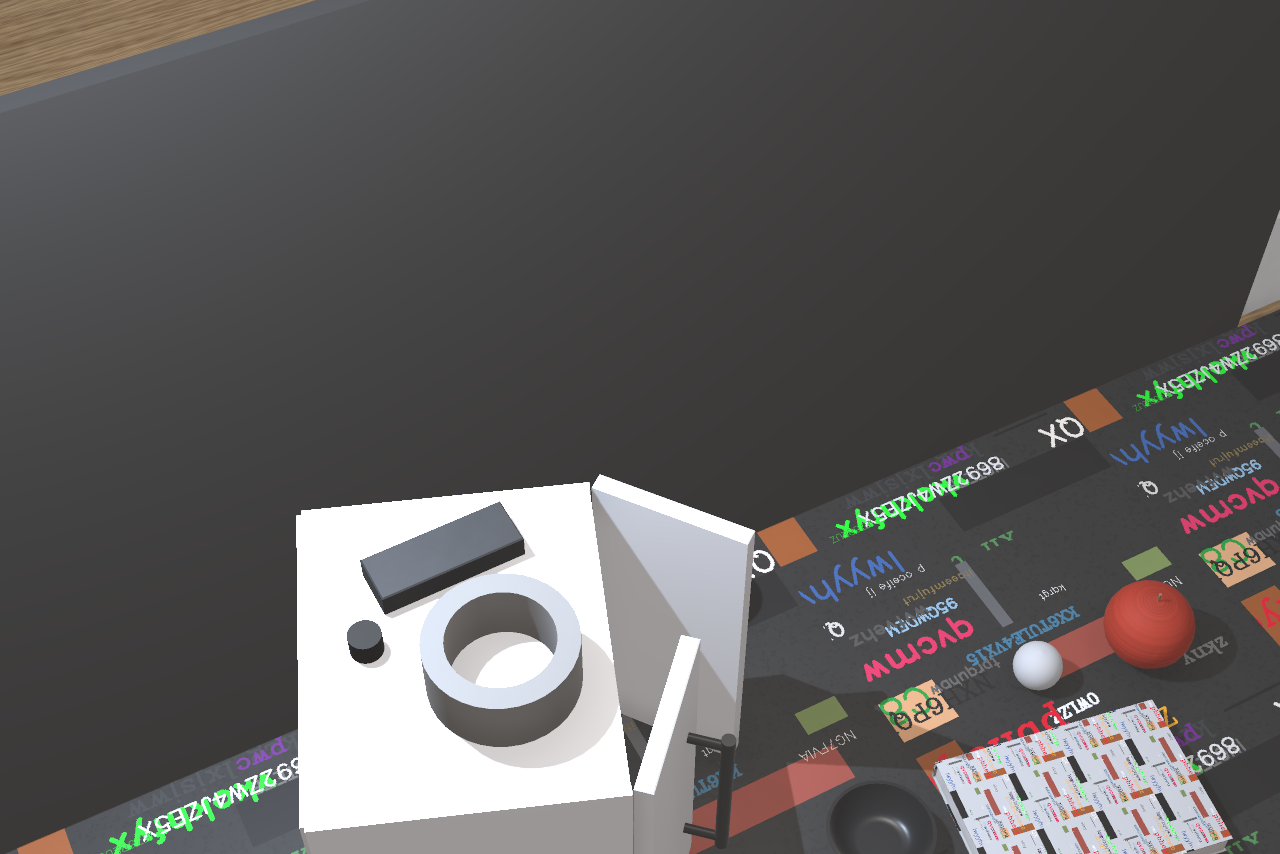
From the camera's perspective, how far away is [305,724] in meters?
1.239

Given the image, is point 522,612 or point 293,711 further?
point 293,711

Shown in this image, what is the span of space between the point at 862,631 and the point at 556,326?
1.553 feet

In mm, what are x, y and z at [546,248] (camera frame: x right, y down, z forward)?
(-92, -175, 1811)

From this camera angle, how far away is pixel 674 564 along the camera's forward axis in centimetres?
139.6

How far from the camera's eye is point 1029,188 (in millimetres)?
2131

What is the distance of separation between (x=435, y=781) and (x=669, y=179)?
0.796 meters

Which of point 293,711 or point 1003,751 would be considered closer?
point 1003,751

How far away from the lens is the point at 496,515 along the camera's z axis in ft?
4.354

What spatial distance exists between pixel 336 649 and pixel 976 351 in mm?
1249

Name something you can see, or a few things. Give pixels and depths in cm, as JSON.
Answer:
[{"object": "cap", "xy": [365, 641], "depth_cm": 125.9}, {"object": "block", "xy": [442, 557], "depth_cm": 130.3}]

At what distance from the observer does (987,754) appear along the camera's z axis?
5.084 feet

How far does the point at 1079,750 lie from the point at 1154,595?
15.3 centimetres

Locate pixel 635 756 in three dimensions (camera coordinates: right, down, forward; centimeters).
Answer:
(-0.4, 28.1, 157.4)

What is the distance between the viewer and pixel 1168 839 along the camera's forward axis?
149.9cm

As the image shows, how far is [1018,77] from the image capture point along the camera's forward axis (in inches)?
77.84

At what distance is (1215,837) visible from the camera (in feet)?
4.922
